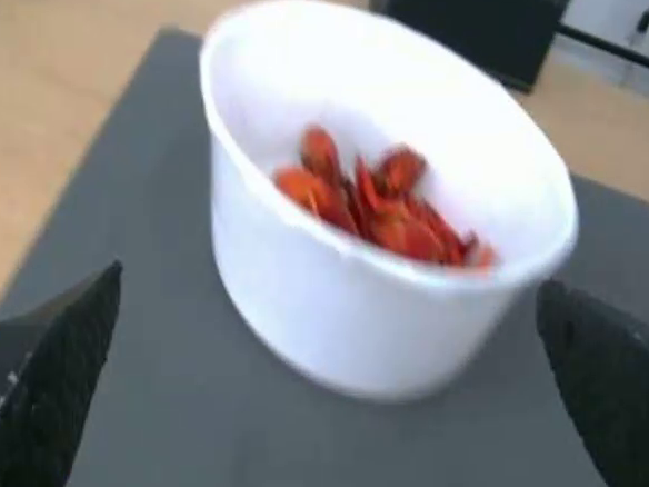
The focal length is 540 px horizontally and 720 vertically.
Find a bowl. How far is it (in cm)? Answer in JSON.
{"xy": [353, 318], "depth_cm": 27.0}
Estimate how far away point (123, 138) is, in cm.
40.6
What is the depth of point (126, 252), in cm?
33.7
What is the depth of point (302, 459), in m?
0.283
